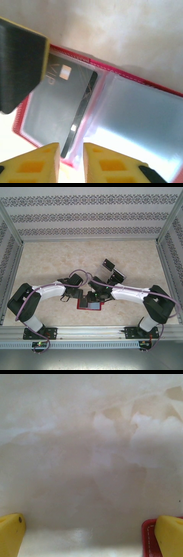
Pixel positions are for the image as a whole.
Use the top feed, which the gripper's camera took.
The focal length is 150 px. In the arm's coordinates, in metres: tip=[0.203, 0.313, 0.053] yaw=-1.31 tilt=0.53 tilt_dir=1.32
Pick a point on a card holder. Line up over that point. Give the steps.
Card holder: at (146, 114)
Going straight down, the gripper lands at: (94, 123)
Error right in the picture ≈ 0.040 m
Error up in the picture ≈ 0.015 m
Picture right, in the arm's axes = (cos(yaw), sin(yaw)) = (cos(-1.31), sin(-1.31)) = (0.258, -0.966)
Picture up, in the arm's axes = (-sin(yaw), cos(yaw)) = (0.966, 0.258)
Move = error right × picture right + error up × picture up = 0.040 × (0.258, -0.966) + 0.015 × (0.966, 0.258) = (0.025, -0.035) m
New position = tip + move = (0.203, 0.313) + (0.025, -0.035) = (0.228, 0.278) m
Length of the move = √(0.025² + (-0.035)²) = 0.043 m
Lined up before moving (within 0.02 m)? 0.043 ≥ 0.02, so no
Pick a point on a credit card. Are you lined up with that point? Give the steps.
Credit card: at (59, 103)
Going straight down, the gripper lands at: (94, 123)
Error right in the picture ≈ -0.035 m
Error up in the picture ≈ 0.016 m
Picture right, in the arm's axes = (cos(yaw), sin(yaw)) = (cos(-1.31), sin(-1.31)) = (0.258, -0.966)
Picture up, in the arm's axes = (-sin(yaw), cos(yaw)) = (0.966, 0.258)
Move = error right × picture right + error up × picture up = -0.035 × (0.258, -0.966) + 0.016 × (0.966, 0.258) = (0.006, 0.038) m
New position = tip + move = (0.203, 0.313) + (0.006, 0.038) = (0.209, 0.351) m
Length of the move = √(0.006² + 0.038²) = 0.038 m
Lined up (within 0.02 m)? 0.038 ≥ 0.02, so no
